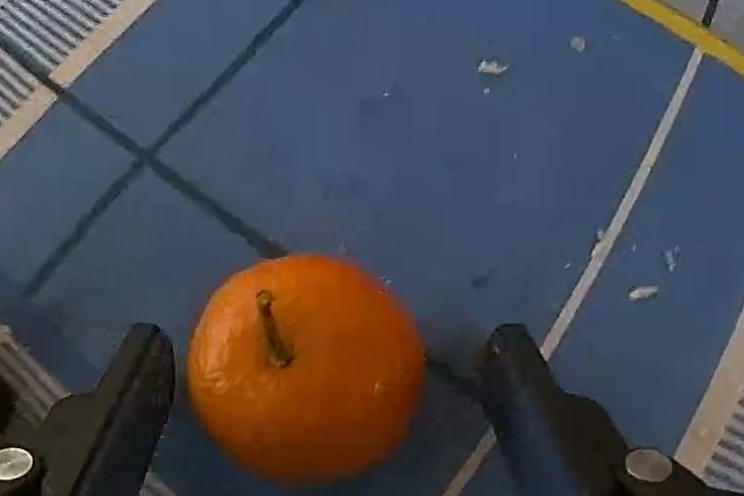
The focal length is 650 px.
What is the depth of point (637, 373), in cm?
11.7
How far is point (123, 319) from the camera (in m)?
0.130
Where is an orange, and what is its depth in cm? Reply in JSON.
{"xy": [301, 356], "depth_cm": 9.3}
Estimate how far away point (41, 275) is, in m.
0.135
